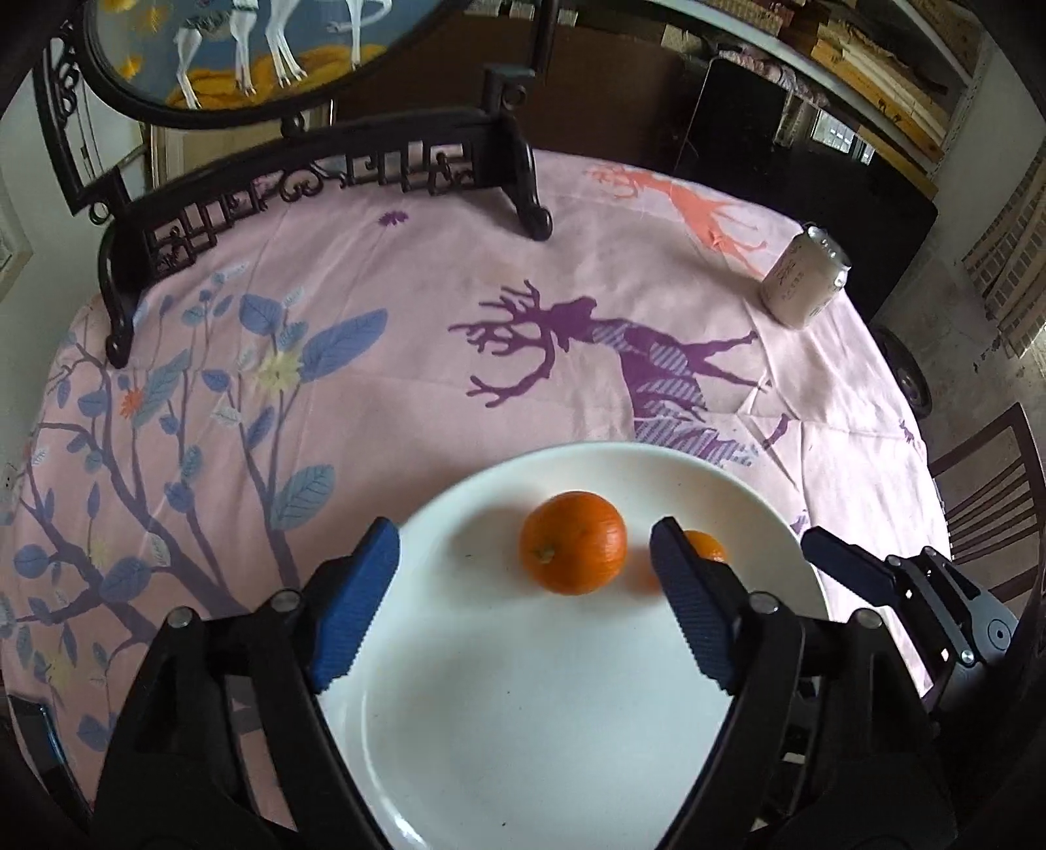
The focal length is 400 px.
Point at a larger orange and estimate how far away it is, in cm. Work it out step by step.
Position in the image: (573, 543)
Edges: (518, 543), (627, 543)
Apparent size = 627 - 518 = 109 px
Physical size ≈ 4.6 cm
Depth = focal length * physical size / apparent size = 400 * 4.6 / 109 = 16.9 cm
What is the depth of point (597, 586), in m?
0.15
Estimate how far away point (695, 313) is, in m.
0.29
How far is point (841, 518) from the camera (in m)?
0.22
